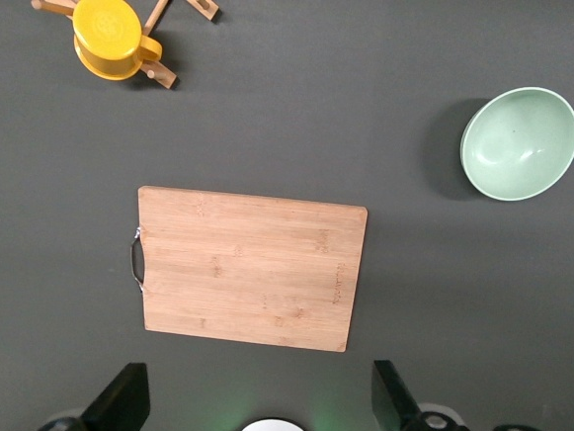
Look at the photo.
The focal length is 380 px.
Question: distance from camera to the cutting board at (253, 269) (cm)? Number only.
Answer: 58.4

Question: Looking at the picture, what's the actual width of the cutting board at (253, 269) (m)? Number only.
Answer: 0.326

